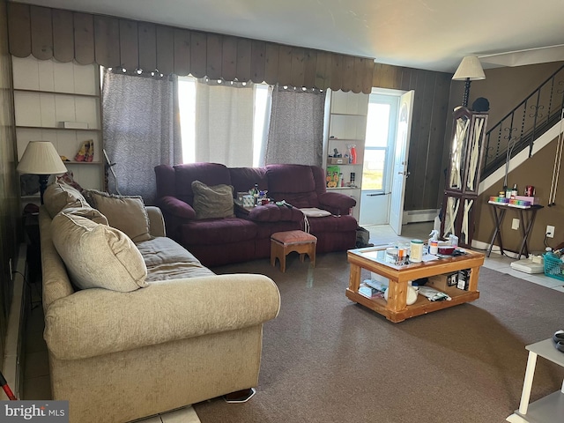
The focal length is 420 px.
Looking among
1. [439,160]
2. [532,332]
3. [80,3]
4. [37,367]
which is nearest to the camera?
[37,367]

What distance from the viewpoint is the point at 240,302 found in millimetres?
1865

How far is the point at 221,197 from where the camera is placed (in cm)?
445

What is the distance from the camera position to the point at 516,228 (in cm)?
505

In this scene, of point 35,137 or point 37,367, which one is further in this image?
point 35,137

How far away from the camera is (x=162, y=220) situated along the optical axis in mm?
3650

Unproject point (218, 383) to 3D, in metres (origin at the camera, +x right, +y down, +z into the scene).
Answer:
(-0.30, 0.82, 2.00)

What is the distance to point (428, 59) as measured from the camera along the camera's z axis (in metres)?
5.52

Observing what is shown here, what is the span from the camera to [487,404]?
7.12ft

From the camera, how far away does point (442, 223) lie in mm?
5375

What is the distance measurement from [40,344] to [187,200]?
2213 millimetres

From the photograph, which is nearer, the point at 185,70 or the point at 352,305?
the point at 352,305

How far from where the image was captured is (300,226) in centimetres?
454

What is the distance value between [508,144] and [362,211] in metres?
2.15

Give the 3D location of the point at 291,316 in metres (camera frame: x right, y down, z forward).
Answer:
(0.07, 0.77, 3.10)

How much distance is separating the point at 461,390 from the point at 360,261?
1.18m

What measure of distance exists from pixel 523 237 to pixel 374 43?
284cm

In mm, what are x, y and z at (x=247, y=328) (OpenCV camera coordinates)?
(-165, 553, 2002)

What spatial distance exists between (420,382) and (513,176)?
3.70 metres

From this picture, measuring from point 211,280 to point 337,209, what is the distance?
10.7ft

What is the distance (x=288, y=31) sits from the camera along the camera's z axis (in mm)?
4395

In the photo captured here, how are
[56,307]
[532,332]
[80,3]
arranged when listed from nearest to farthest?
1. [56,307]
2. [532,332]
3. [80,3]

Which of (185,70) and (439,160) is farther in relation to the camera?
(439,160)
